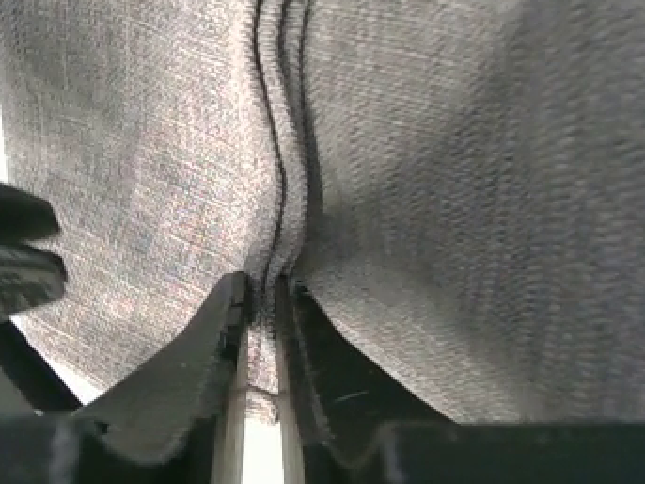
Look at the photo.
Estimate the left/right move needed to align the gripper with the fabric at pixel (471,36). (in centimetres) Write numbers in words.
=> three centimetres right
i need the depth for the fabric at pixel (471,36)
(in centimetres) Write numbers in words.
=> eleven centimetres
